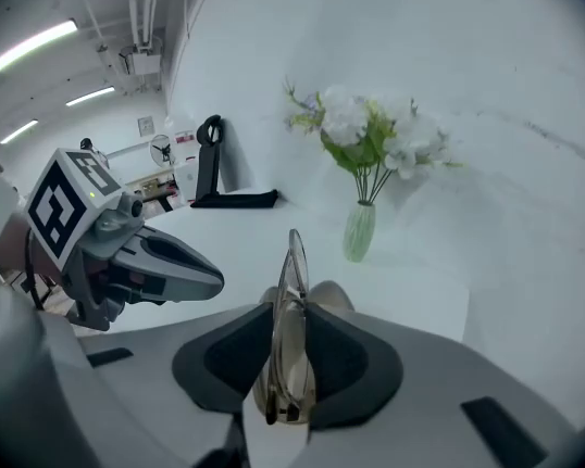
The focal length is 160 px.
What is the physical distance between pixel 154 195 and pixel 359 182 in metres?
1.228

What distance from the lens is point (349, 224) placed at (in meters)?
0.295

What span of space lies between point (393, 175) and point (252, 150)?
1.873 ft

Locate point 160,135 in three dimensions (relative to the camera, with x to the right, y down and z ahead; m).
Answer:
(-2.778, -2.045, 2.550)

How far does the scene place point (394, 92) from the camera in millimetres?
211

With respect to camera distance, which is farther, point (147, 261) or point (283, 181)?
point (283, 181)

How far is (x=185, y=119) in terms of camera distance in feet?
3.781

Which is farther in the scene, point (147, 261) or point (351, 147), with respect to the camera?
point (351, 147)

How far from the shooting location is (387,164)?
16.0cm

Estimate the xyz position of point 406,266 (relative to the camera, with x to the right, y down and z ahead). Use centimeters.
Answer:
(23.9, 7.1, 30.5)

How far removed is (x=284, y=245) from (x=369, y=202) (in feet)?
0.707

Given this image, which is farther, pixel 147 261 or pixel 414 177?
pixel 414 177

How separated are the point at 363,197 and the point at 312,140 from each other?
241mm

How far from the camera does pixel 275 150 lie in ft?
1.760

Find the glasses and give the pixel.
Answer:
(290, 279)

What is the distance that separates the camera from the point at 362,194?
277 millimetres

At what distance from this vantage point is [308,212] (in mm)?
525

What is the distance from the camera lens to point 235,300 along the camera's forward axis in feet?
0.888
